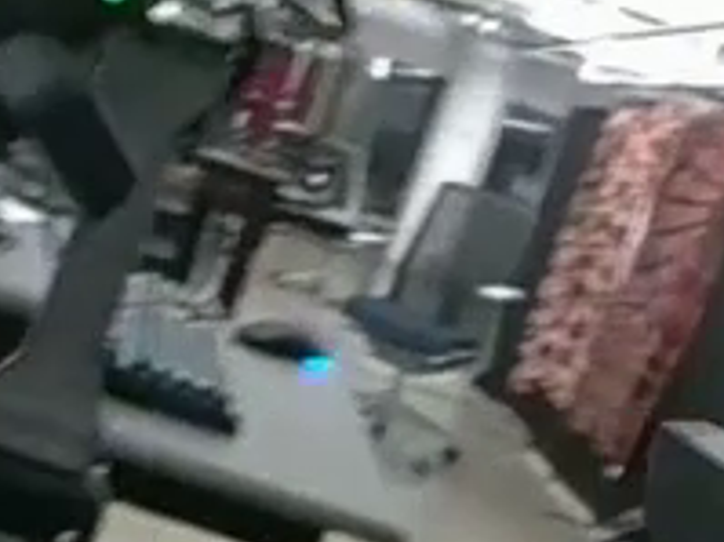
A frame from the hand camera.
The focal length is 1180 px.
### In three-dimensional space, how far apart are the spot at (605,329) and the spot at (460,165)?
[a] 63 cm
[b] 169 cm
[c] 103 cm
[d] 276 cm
[c]

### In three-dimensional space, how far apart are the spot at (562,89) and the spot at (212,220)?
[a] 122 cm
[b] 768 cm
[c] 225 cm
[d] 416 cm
[c]

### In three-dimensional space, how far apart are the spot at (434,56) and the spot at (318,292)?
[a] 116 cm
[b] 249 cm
[a]

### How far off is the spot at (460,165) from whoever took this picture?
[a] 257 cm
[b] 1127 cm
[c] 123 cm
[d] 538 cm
[d]

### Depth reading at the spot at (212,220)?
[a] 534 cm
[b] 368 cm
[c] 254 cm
[b]

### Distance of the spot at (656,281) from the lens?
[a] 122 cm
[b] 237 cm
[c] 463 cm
[c]

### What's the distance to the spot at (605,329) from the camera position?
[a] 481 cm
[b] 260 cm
[a]

